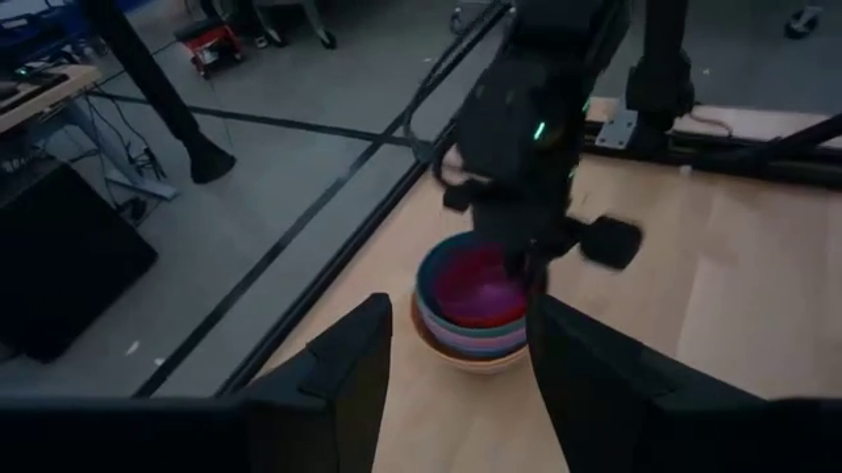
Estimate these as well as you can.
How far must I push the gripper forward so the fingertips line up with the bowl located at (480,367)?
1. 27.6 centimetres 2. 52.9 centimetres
1
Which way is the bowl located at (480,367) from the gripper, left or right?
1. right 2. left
1
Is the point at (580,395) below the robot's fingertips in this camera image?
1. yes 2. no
1
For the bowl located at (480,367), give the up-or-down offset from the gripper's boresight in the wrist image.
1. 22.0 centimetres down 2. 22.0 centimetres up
1
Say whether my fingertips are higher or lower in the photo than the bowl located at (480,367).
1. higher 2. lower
1
